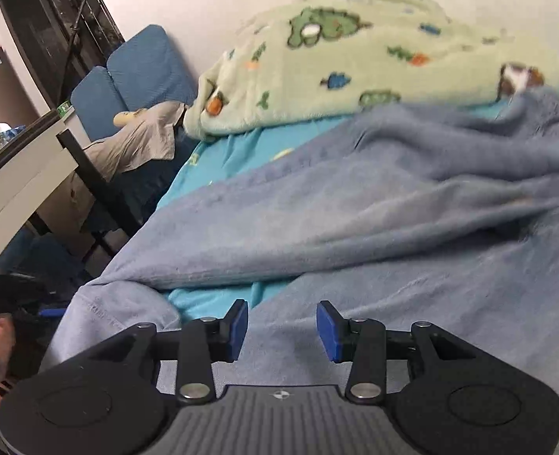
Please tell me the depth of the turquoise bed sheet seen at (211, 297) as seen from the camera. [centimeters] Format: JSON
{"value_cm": 29.5}
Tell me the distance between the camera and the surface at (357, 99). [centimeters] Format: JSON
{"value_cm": 47.2}
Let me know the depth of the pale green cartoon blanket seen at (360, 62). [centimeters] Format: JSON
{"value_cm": 48.7}
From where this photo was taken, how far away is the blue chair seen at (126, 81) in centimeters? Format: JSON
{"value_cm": 109.5}
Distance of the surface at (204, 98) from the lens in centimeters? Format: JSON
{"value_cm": 66.6}
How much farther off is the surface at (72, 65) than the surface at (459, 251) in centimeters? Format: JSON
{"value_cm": 101.3}
